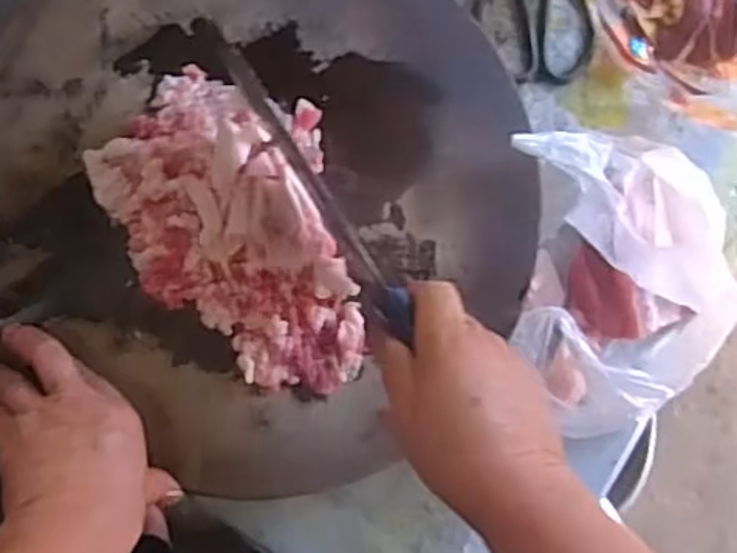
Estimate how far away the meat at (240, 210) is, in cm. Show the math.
Opposite edges: (159, 81), (352, 380)
Real size: about 21.9 cm
Apparent size = sqrt((352 - 159)^2 + (380 - 81)^2) = 356 px
Focal length: about 880 px
Distance = focal length * real size / apparent size = 880 * 21.9 / 356 = 54.1 cm
